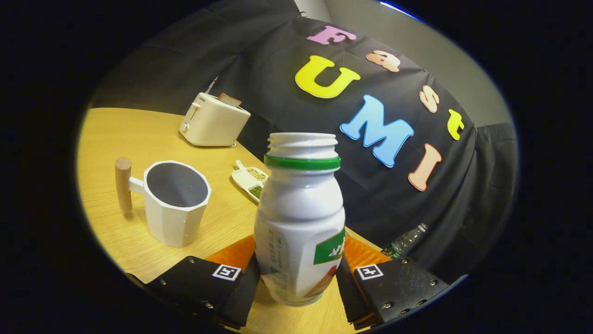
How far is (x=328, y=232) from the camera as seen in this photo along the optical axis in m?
0.072

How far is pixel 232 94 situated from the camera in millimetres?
667

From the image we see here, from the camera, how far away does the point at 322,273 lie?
0.079 metres

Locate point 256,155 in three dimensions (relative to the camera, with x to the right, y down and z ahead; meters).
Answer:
(-0.205, -0.099, 0.712)

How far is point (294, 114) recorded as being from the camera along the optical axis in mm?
657

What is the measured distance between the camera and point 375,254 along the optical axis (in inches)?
3.51

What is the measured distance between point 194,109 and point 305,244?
489 millimetres

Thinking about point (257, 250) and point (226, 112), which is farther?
point (226, 112)

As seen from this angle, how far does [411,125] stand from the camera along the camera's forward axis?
1.933 feet

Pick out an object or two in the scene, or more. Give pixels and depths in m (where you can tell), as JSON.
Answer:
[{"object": "cream toaster", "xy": [213, 122], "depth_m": 0.372}, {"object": "orange coaster", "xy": [233, 254], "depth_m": 0.090}, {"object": "white faceted cup", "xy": [176, 203]}, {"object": "clear water bottle", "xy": [407, 240]}, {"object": "wooden table", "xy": [121, 139]}, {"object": "white plastic bottle", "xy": [299, 222], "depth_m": 0.071}]

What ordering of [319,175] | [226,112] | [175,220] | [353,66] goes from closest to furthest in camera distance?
[319,175] < [175,220] < [226,112] < [353,66]

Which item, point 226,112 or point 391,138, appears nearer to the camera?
point 226,112

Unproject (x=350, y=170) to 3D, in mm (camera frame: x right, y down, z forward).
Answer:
(235, -11, 670)

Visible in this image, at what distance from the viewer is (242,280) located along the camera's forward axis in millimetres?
62

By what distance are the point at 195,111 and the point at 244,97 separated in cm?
40.4

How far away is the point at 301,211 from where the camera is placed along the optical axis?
70mm

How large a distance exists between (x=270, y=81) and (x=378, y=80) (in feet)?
1.851

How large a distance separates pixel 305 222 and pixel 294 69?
83.6 centimetres
